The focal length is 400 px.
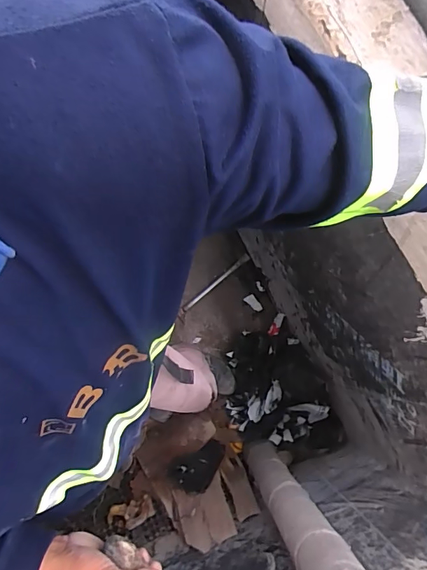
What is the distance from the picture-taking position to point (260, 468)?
1.158 meters

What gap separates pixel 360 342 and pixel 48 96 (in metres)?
0.892

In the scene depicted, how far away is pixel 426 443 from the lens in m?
0.825

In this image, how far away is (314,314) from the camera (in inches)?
44.73

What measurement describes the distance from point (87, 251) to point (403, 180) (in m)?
0.182

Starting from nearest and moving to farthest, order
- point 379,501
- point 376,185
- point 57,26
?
point 57,26, point 376,185, point 379,501

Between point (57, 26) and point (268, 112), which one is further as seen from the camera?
point (268, 112)

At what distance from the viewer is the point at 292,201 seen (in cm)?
23.0

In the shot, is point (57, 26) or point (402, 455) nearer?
point (57, 26)

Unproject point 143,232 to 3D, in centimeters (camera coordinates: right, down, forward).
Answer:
(-3.4, -2.5, 19.6)

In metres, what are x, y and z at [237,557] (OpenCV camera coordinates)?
(0.063, 0.707, 1.041)

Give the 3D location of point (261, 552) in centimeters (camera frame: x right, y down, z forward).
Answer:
(12.1, 67.2, 100.8)

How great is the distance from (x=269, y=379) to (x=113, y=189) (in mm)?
1284

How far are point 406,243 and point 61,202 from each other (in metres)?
0.556

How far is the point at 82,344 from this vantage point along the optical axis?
0.777ft

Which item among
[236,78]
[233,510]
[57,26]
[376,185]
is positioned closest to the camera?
[57,26]

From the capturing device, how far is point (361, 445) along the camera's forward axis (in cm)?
126.3

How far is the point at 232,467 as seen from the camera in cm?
146.0

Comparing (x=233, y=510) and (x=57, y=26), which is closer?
(x=57, y=26)

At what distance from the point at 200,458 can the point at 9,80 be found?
1405 mm

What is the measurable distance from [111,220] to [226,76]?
0.080 meters

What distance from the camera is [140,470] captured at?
144.3 centimetres

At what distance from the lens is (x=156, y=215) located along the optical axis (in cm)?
19.1
